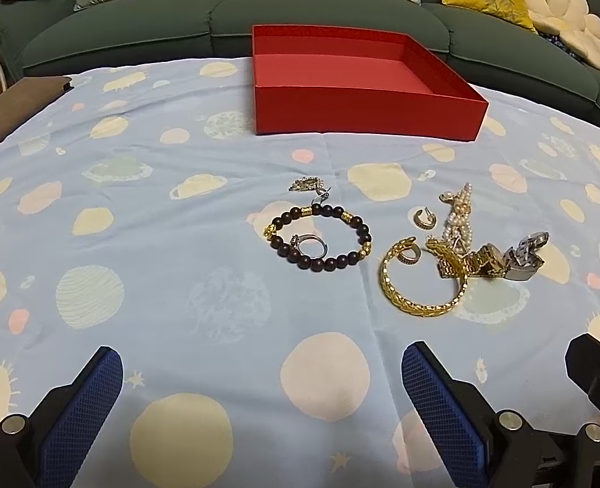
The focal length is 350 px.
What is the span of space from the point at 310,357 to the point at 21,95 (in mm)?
556

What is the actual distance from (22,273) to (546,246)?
418mm

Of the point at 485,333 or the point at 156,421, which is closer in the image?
the point at 156,421

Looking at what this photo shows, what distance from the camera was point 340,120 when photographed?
1.013 feet

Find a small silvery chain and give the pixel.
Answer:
[308, 184]

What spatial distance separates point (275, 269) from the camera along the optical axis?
21.5 cm

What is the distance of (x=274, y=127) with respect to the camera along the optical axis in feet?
1.02

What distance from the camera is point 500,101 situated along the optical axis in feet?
1.44

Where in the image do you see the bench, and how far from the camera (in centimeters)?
(149, 268), 20.7 centimeters

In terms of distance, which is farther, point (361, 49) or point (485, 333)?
point (361, 49)

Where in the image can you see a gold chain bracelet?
(418, 282)

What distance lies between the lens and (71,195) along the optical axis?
9.82 inches

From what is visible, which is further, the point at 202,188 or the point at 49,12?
the point at 49,12

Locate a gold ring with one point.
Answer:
[407,254]

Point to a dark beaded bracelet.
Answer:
[319, 237]

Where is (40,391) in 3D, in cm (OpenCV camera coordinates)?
(-14.5, 8.4, 14.4)

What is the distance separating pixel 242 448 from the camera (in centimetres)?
14.3

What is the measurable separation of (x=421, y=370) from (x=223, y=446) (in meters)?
0.10

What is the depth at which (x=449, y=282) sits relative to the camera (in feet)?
0.71

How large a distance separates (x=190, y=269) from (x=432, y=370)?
0.16 metres

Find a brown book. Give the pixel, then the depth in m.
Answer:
[3, 116], 0.338 m

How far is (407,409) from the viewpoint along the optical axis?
160 mm

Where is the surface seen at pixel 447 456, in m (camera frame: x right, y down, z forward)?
(0.042, 0.057, 0.076)
